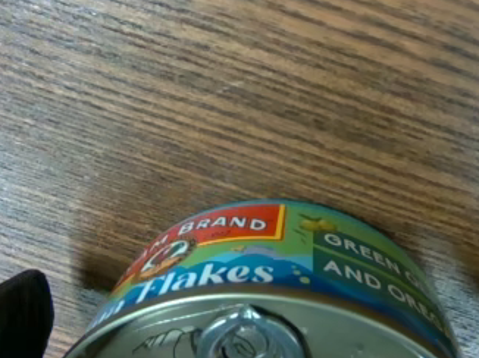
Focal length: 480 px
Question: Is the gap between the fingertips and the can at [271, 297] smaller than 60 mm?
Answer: yes

